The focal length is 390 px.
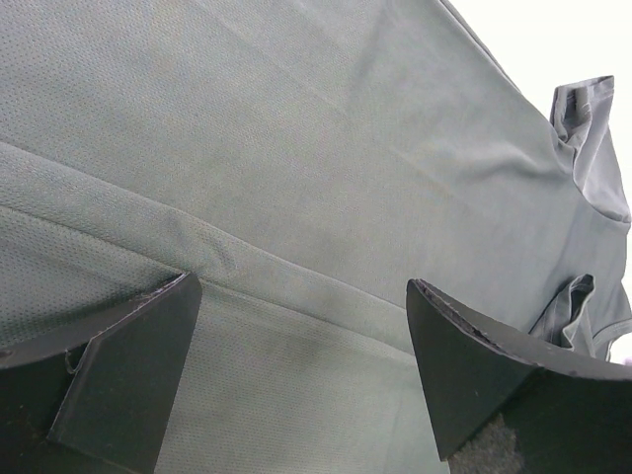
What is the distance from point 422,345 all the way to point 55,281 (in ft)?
0.398

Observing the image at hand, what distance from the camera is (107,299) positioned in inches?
5.28

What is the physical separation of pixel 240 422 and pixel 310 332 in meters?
0.050

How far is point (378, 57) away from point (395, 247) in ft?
0.345

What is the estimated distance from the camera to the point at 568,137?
0.354 meters

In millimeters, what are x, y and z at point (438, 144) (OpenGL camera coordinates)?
(79, 61, -244)

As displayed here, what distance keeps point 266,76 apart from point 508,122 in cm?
20.8

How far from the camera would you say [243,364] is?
16.5 centimetres

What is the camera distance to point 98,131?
13.3 centimetres

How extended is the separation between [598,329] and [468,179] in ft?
0.941

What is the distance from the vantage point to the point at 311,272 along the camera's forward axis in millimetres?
186

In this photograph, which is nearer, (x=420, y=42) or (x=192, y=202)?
(x=192, y=202)

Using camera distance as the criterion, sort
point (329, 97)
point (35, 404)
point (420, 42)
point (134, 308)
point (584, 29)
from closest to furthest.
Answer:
point (35, 404) → point (134, 308) → point (329, 97) → point (420, 42) → point (584, 29)

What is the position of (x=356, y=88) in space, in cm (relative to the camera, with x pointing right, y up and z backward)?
(2.3, 8.0, -20.3)

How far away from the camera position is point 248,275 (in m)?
0.167

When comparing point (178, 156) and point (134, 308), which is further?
point (178, 156)

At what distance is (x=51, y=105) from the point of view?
125mm

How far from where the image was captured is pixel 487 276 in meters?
0.276

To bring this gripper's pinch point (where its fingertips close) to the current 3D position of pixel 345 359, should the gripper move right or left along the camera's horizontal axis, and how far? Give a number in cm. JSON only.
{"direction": "right", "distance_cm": 2.1}

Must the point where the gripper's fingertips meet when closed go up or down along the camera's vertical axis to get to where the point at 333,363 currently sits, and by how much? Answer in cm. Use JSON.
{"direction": "down", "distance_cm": 4.4}

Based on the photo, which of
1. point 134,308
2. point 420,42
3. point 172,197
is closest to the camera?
point 134,308

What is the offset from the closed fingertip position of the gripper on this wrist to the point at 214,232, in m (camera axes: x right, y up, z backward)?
(-0.035, 0.021, -0.009)

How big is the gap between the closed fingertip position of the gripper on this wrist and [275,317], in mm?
33

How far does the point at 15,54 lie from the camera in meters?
0.120

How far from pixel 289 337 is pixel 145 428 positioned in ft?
0.266

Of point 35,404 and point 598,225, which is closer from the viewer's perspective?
point 35,404

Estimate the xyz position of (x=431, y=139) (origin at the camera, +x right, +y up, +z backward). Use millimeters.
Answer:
(72, 63, -239)
